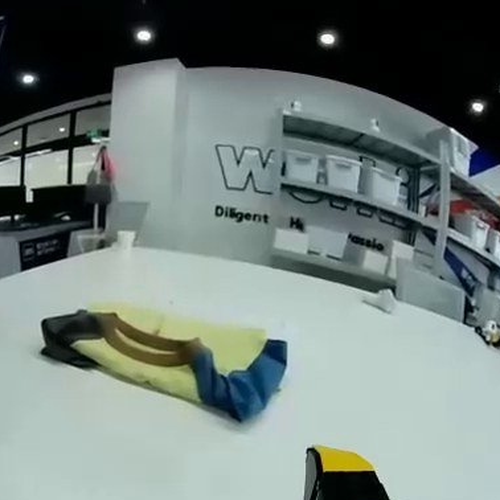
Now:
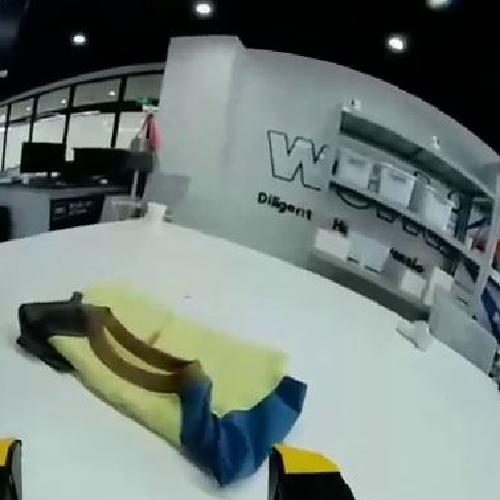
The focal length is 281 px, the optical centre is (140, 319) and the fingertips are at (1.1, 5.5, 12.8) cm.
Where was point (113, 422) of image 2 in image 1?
[137, 396]
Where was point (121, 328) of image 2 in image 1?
[129, 327]
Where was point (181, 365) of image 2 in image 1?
[185, 344]
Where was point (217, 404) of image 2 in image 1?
[221, 367]
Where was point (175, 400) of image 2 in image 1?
[187, 369]
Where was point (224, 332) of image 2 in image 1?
[210, 320]
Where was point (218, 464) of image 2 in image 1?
[234, 406]
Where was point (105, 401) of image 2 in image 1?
[129, 382]
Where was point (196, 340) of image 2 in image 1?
[190, 328]
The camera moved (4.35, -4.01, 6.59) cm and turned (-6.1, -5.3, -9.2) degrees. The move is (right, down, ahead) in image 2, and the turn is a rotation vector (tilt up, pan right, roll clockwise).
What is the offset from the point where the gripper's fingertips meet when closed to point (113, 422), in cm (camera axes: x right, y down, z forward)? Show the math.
In image 1: (137, 396)
Lens distortion: small
With the camera's turn undone = (137, 396) rotated by (6.1, 5.3, 9.2) degrees = (153, 365)
Shift in y = 365 − 422 = -57 px
Pixels from centre = 365 − 319 = 46 px
Depth = (focal length × move down − pixels from centre × move ahead) ÷ shift = (281 × (-4.01) − 46 × 6.59) ÷ (-57) = (-1126.81 − 303.14) ÷ (-57) = -1429.95 ÷ (-57) = 25.1 cm
Right of the camera ≈ -2.6 cm
Down from the camera ≈ 9.7 cm
Offset = (right, down, depth) − fingertips = (-2.6, 9.7, 25.1) − (1.1, 5.5, 12.8) = (-3.7, 4.2, 12.3) cm
If I closed now, would that point be between the fingertips? no
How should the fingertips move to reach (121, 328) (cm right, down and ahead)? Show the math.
In image 1: (129, 327)
Lens distortion: small
With the camera's turn undone = (129, 327) rotated by (6.1, 5.3, 9.2) degrees = (156, 297)
Shift in x = 156 − 121 = 35 px
Pixels from centre = 156 − 140 = 16 px
Depth = (focal length × move right − pixels from centre × move ahead) ÷ shift = (281 × 4.35 − 16 × 6.59) ÷ 35 = (1222.35 − 105.44) ÷ 35 = 1116.91 ÷ 35 = 31.9 cm
Right of the camera = (x − centre x) × depth ÷ focal length = (121 − 140) × 31.9 ÷ 281 = -2.2 cm
Down from the camera = (y − centre y) × depth ÷ focal length = (328 − 319) × 31.9 ÷ 281 = 1.0 cm
Offset = (right, down, depth) − fingertips = (-2.2, 1.0, 31.9) − (1.1, 5.5, 12.8) = (-3.3, -4.5, 19.1) cm
If I closed now, would that point be between the fingertips? no
